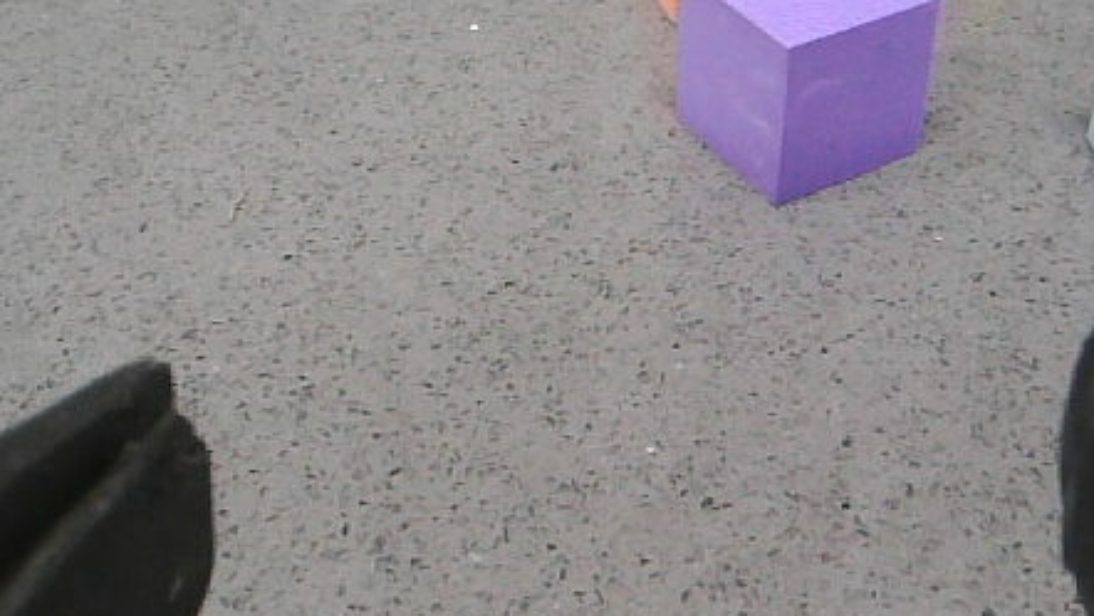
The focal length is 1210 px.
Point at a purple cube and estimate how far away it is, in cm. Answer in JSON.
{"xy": [808, 35], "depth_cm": 35.5}
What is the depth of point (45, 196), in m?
0.386
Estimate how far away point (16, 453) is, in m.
0.076
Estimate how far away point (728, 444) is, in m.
0.309
